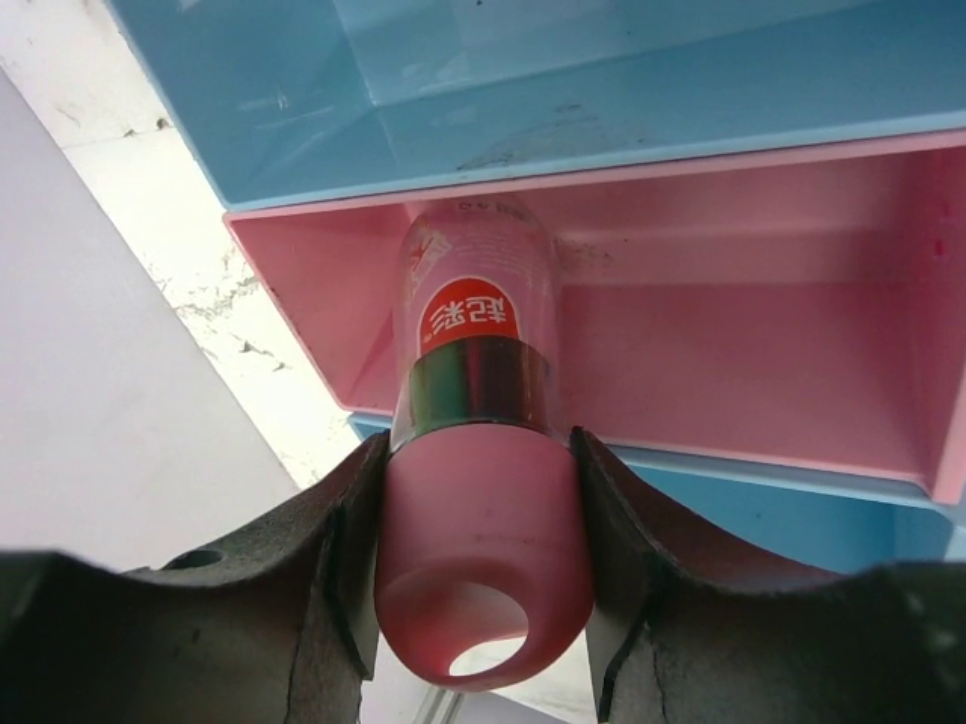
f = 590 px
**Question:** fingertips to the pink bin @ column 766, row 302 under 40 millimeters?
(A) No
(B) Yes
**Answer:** A

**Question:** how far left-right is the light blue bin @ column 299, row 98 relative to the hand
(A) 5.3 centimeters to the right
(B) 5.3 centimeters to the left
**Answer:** B

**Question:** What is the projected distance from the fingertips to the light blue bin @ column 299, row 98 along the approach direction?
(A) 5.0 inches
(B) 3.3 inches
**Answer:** B

